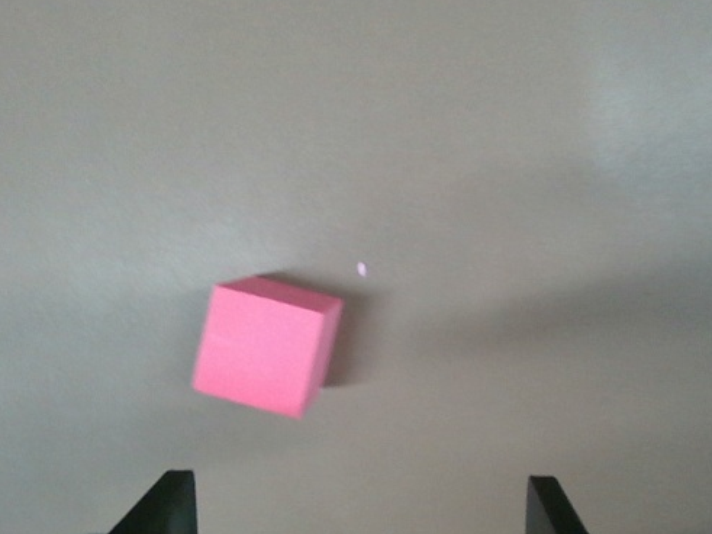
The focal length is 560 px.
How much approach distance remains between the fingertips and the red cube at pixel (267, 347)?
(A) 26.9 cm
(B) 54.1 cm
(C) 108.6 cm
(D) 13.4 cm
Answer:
(D)
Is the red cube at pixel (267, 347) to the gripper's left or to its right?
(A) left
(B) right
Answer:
(A)
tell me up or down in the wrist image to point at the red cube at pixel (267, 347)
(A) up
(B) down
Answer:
(A)
